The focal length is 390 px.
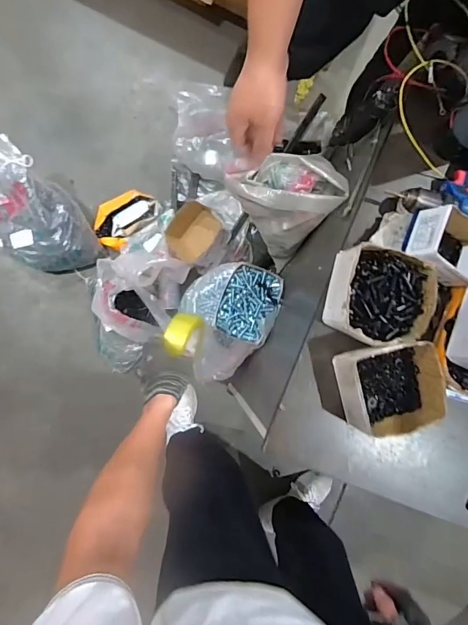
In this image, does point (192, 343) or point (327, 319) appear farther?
point (192, 343)

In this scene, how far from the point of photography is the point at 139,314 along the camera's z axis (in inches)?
49.38

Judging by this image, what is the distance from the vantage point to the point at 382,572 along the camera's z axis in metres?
1.602

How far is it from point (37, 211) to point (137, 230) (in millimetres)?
272

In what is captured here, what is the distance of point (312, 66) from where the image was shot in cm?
77.6

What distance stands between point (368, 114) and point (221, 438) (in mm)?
1023

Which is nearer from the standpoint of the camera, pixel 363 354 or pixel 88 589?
pixel 88 589

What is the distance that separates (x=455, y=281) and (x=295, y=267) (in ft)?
1.342

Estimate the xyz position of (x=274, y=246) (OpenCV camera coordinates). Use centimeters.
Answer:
(10.4, -17.0, 102.7)

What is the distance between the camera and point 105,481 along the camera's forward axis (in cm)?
45.0

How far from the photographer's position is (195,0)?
47.68 inches

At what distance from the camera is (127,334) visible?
3.438 ft

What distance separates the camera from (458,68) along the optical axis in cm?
63.8

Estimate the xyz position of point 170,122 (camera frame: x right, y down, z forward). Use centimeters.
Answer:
(-19.7, -58.9, 123.5)

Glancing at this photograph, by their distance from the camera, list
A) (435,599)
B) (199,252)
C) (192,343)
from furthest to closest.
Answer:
(435,599), (199,252), (192,343)

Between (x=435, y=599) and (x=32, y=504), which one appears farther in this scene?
(x=435, y=599)

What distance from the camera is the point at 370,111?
2.375 feet

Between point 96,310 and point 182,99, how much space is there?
1.987 ft

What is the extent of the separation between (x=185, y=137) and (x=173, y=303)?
1.566 ft

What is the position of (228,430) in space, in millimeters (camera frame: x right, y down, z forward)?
(-18, 398, 1330)

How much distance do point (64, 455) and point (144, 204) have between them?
0.856 metres

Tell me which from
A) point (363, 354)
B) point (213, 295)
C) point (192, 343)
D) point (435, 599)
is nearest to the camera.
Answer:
point (363, 354)

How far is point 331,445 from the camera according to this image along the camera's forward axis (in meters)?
1.231
